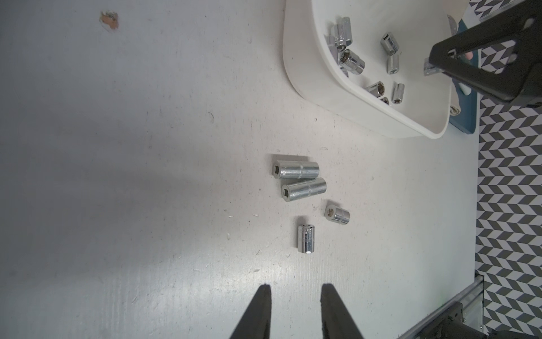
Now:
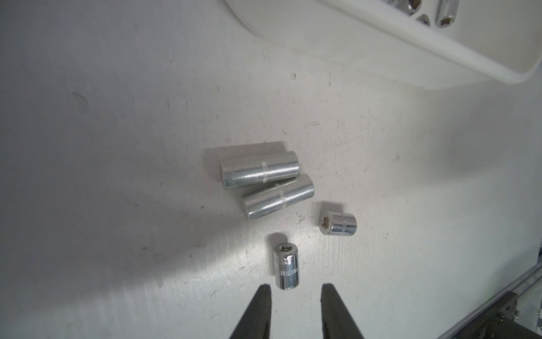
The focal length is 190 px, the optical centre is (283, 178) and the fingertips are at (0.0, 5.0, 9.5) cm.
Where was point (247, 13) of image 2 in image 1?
[296, 81]
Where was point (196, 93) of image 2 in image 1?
[266, 121]
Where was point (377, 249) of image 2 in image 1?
[360, 242]
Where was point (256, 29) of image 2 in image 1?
[301, 92]
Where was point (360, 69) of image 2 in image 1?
[351, 120]
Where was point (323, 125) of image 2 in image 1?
[329, 150]
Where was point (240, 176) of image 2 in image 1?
[288, 171]
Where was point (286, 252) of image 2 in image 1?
[307, 226]
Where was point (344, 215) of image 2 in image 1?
[342, 210]
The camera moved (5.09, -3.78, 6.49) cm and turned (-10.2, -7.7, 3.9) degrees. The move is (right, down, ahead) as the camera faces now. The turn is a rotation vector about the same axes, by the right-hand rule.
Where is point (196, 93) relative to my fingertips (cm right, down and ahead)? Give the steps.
Match in image 1: (266, 121)
Lens distortion: small
Corrected for the turn = (266, 121) rotated by (10.2, 7.7, -3.9) degrees = (286, 82)
Disparity in x = 286 − 196 = 90 px
Pixels from centre = 286 − 283 = 3 px
Depth = (focal length × move right − pixels from centre × move ahead) / disparity = (190 × 5.09 − 3 × 6.49) / 90 = (967.1 − 19.47) / 90 = 947.63 / 90 = 10.5 cm
Right of the camera ≈ -4.8 cm
Down from the camera ≈ -4.4 cm
From the fingertips = (right, down, depth) − fingertips = (-4.8, -4.4, 10.5) − (0.0, 5.0, 9.5) = (-4.8, -9.4, 1.0) cm
Would the fingertips close on that exact spot? no
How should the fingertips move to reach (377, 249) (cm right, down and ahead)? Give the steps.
Match in image 1: (360, 242)
Lens distortion: small
Corrected for the turn = (360, 242) rotated by (10.2, 7.7, -3.9) degrees = (391, 203)
Disparity in y = 203 − 249 = -46 px
Pixels from centre = 203 − 178 = 25 px
Depth = (focal length × move down − pixels from centre × move ahead) / disparity = (190 × (-3.78) − 25 × 6.49) / (-46) = (-718.2 − 162.25) / (-46) = -880.45 / (-46) = 19.1 cm
Right of the camera ≈ 9.4 cm
Down from the camera ≈ 6.7 cm
From the fingertips = (right, down, depth) − fingertips = (9.4, 6.7, 19.1) − (0.0, 5.0, 9.5) = (9.4, 1.7, 9.6) cm
Would the fingertips close on that exact spot? no
